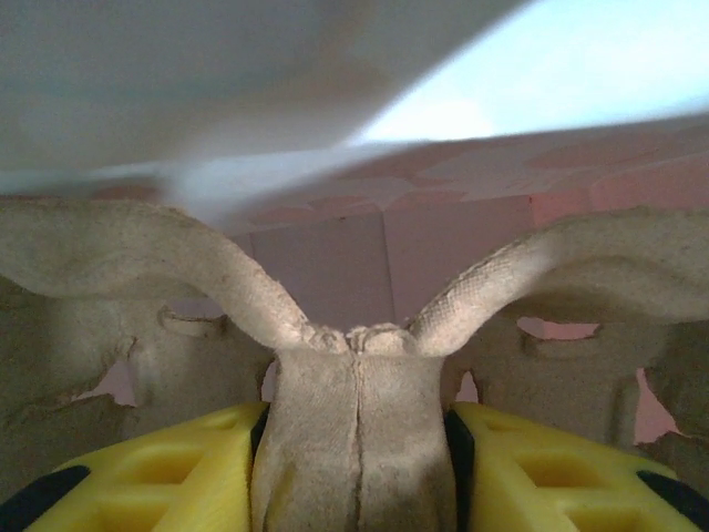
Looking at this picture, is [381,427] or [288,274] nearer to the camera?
[381,427]

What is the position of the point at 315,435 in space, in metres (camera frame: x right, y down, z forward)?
(-0.006, 0.027, 0.068)

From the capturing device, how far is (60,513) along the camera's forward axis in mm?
53

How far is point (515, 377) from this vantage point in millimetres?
108

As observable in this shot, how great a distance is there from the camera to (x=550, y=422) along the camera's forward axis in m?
0.11

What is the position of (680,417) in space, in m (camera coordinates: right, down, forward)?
(0.084, 0.039, 0.109)

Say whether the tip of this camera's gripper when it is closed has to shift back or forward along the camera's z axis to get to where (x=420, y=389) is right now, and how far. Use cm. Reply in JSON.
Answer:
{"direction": "back", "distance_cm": 2.3}

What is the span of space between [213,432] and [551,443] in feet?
0.19

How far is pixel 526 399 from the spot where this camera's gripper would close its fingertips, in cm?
4.5

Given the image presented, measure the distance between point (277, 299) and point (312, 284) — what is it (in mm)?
140

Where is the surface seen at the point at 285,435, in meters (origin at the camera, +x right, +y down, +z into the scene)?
(-0.011, 0.027, 0.069)

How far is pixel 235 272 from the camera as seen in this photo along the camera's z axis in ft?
0.23

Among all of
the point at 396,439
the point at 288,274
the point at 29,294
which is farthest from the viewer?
the point at 288,274

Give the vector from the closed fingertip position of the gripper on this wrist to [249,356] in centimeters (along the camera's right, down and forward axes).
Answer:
(-2.7, -1.2, 1.1)

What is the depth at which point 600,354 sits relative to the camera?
0.11m

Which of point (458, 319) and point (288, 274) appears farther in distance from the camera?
point (288, 274)

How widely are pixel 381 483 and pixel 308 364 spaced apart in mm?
21

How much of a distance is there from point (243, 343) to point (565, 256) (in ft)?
0.24

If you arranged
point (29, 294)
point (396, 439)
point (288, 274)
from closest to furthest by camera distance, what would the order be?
1. point (396, 439)
2. point (29, 294)
3. point (288, 274)

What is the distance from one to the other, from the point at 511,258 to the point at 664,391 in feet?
0.26

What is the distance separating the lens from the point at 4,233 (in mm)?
74

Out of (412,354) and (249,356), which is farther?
(249,356)

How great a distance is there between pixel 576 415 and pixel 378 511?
0.07 m

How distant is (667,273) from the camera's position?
0.08 m

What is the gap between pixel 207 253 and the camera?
71 millimetres

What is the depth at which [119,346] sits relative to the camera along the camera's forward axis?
0.11 m

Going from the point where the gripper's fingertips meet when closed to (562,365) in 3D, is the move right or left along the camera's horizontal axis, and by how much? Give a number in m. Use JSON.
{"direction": "right", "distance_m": 0.051}
